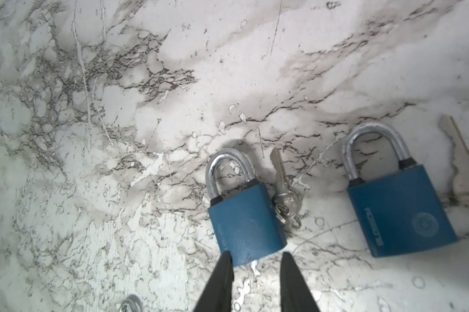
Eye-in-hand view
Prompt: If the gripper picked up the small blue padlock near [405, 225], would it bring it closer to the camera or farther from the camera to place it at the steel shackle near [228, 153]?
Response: farther

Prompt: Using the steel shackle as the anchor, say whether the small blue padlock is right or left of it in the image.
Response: right

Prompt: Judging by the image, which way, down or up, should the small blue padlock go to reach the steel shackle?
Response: up

